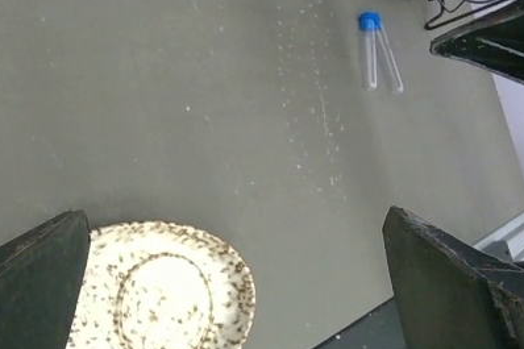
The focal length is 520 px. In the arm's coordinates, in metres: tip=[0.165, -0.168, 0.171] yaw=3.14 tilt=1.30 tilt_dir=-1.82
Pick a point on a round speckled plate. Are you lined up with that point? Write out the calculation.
Round speckled plate: pixel (166, 304)
Spot straight below the gripper: (37, 270)
Offset right in the image ≈ 0.078 m
Offset up in the image ≈ -0.015 m
Image right, in the arm's axes = (cos(yaw), sin(yaw)) = (cos(3.14), sin(3.14)) = (-1.000, 0.002)
Image up, in the arm's axes = (-sin(yaw), cos(yaw)) = (-0.002, -1.000)
Move = offset right · image right + offset up · image up = 0.078 · (-1.000, 0.002) + (-0.015) · (-0.002, -1.000) = (-0.078, 0.015) m
New position = tip + move = (0.165, -0.168) + (-0.078, 0.015) = (0.087, -0.153) m
Length of the move = √((-0.078)² + 0.015²) = 0.079 m
Lined up (within 0.02 m)? 0.079 ≥ 0.02, so no
